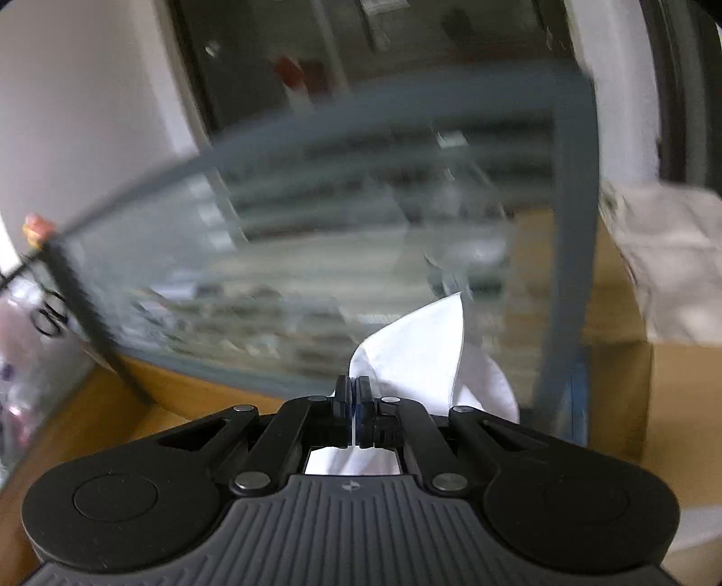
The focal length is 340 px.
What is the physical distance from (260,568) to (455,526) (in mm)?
31

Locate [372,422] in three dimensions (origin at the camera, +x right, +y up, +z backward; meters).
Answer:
(0.002, -0.034, -0.095)

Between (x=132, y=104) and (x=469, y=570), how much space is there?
141.7 centimetres

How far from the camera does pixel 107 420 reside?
1.231ft

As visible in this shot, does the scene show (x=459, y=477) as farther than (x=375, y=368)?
No

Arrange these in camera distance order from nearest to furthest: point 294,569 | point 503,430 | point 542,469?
point 294,569 → point 542,469 → point 503,430

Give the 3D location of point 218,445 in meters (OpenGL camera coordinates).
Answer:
(-0.033, -0.031, -0.065)

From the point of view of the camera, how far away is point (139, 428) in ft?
1.389

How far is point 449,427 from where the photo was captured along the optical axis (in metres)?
0.083

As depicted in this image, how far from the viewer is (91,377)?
362 mm

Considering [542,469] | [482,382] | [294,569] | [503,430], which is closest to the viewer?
[294,569]

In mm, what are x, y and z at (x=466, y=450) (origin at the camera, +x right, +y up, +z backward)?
(24, -34, -72)

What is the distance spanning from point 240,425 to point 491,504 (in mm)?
60

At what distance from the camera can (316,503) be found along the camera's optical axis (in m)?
0.050

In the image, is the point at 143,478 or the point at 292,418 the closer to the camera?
the point at 143,478

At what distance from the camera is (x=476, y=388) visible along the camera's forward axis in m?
0.120

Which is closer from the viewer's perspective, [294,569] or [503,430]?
[294,569]

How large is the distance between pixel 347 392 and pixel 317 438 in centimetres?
2.2

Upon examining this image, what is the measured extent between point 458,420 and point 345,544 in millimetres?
50

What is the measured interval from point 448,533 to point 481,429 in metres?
0.038

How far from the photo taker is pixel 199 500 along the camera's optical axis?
0.152 ft

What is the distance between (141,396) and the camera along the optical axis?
17.10 inches

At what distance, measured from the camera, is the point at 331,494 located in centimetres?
5.3
